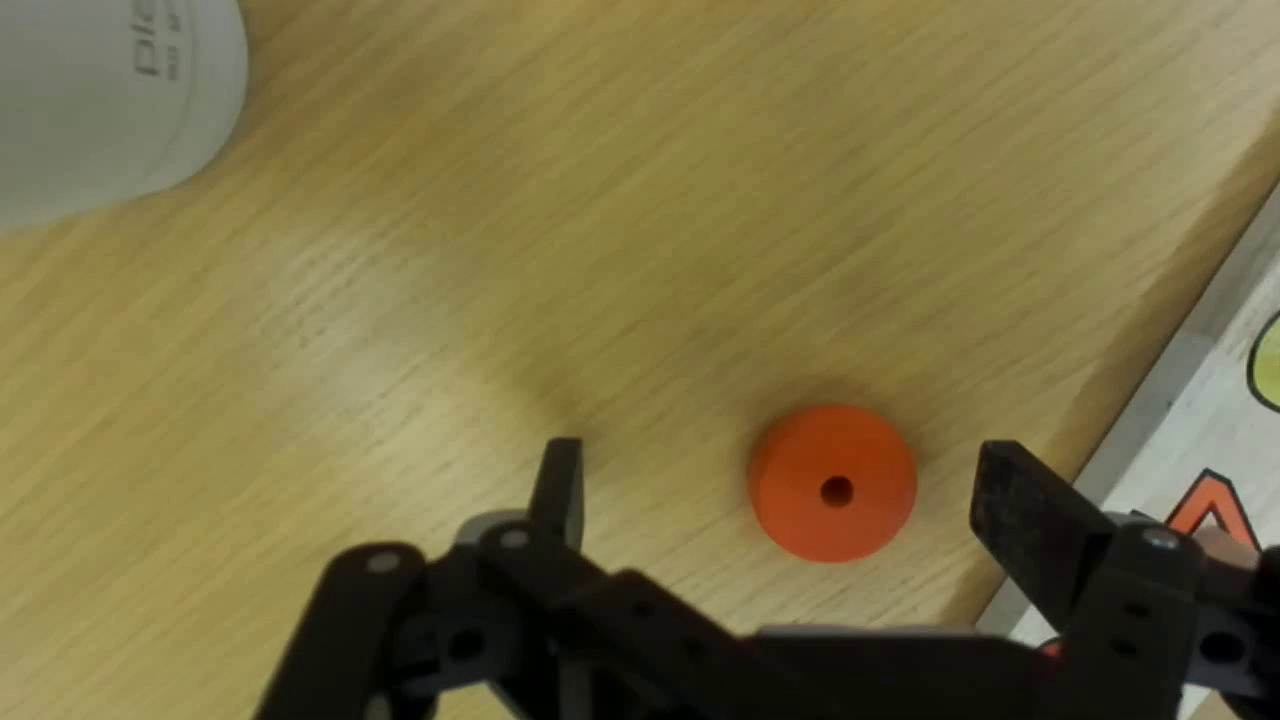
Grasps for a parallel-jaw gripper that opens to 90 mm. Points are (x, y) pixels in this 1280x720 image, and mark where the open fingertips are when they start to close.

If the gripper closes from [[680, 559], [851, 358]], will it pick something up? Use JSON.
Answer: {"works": false, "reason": "slips"}

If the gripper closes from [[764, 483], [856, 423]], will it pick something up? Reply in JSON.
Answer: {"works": false, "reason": "too_narrow"}

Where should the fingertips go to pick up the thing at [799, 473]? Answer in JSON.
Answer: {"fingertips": [[719, 541], [938, 408]]}

